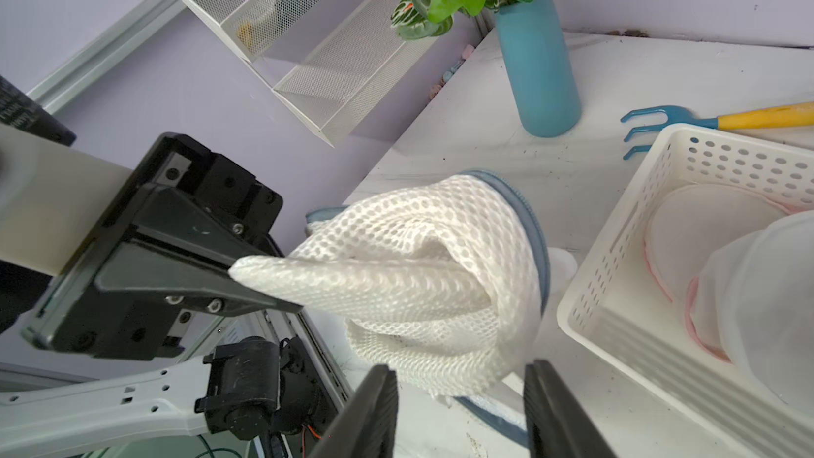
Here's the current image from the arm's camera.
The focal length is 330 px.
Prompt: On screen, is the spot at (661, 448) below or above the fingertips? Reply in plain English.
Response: In the image, the spot at (661, 448) is below the fingertips.

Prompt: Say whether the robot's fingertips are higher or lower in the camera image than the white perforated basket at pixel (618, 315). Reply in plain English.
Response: The robot's fingertips are lower in the camera image.

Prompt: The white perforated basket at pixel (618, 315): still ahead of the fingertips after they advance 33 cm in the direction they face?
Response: No.

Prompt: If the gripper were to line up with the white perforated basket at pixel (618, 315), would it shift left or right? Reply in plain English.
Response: In this image, the white perforated basket at pixel (618, 315) sits on the gripper's right.

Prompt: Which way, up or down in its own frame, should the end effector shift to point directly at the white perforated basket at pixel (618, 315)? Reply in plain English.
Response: In the gripper frame, the vertical direction toward the white perforated basket at pixel (618, 315) is down.

